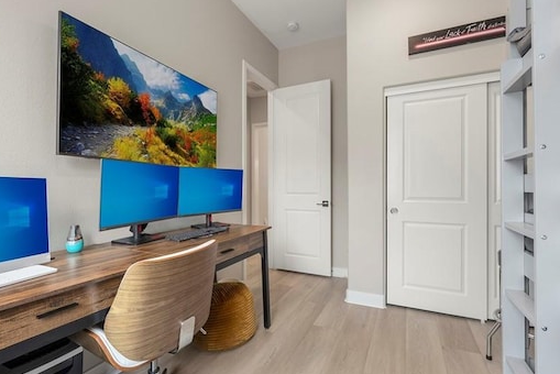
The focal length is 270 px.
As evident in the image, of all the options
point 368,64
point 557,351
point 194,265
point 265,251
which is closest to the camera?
point 557,351

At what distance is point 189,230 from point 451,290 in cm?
228

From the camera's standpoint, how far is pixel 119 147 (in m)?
1.63

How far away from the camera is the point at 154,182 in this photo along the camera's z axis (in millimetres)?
1670

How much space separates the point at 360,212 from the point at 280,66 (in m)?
2.35

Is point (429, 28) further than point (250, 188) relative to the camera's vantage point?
No

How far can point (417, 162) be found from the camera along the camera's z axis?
249 cm

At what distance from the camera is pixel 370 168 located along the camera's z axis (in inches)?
103

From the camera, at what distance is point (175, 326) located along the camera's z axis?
109 centimetres

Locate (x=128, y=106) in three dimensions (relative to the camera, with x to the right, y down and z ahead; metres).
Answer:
(-0.94, -0.50, 1.68)

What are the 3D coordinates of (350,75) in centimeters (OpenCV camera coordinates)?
(69, -110, 270)

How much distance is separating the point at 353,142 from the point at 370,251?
107 centimetres

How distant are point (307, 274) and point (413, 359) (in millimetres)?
1811

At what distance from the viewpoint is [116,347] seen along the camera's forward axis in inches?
39.2

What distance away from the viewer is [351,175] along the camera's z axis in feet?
8.80

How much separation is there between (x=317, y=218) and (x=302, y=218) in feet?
0.68

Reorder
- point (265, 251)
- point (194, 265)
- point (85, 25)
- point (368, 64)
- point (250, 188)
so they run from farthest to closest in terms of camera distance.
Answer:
point (250, 188) → point (368, 64) → point (265, 251) → point (85, 25) → point (194, 265)

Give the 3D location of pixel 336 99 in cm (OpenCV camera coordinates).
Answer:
(70, -109, 341)

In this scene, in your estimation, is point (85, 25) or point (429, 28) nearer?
point (85, 25)

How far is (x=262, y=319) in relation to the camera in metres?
2.32

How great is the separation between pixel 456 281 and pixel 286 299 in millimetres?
1547

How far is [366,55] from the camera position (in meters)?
2.64

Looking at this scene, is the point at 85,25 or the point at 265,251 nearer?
the point at 85,25
